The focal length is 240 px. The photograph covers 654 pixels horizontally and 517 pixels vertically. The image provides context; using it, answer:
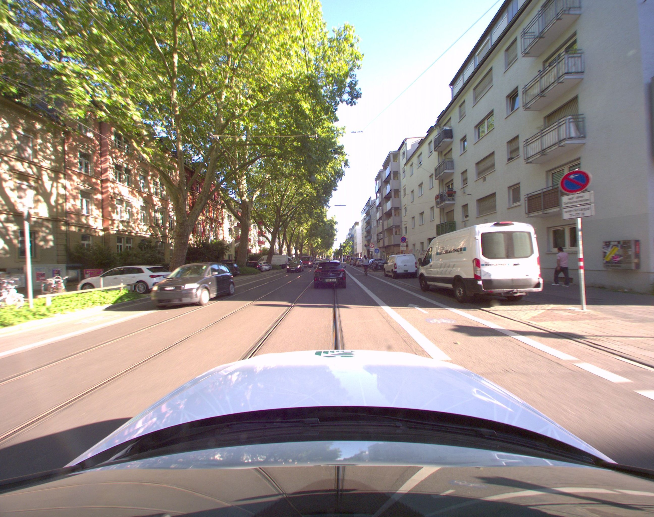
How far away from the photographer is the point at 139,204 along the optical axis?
26542mm

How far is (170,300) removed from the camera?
8414 millimetres

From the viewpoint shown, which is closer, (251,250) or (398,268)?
(398,268)

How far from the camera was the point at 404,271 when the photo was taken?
18.1 metres

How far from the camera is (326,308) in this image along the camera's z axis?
7.45 metres

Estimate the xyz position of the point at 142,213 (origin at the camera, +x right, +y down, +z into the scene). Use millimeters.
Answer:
(-21144, -4793, 27361)

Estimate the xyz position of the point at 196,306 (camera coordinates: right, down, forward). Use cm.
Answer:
(-459, 167, 833)

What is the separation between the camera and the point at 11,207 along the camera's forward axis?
645 inches

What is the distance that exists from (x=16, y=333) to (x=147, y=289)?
630 cm

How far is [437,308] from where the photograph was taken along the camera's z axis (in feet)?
23.8

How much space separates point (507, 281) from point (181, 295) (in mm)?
10367

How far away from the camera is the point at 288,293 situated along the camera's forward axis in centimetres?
1115

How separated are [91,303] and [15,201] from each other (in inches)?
633

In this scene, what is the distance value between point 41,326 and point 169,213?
29808mm

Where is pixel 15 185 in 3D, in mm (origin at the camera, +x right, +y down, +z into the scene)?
(-21408, -4788, 16563)

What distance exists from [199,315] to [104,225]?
78.4ft

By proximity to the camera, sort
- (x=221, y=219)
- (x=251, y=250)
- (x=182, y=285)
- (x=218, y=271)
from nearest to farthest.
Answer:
(x=182, y=285) < (x=218, y=271) < (x=221, y=219) < (x=251, y=250)

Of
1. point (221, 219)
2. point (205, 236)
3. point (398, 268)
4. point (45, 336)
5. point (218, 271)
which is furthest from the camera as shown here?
point (221, 219)

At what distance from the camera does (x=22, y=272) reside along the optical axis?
16017 millimetres

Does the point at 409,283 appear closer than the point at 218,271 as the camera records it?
No

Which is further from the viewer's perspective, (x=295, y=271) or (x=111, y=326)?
(x=295, y=271)

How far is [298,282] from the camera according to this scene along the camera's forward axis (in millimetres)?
16037

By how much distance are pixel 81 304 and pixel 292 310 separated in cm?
750
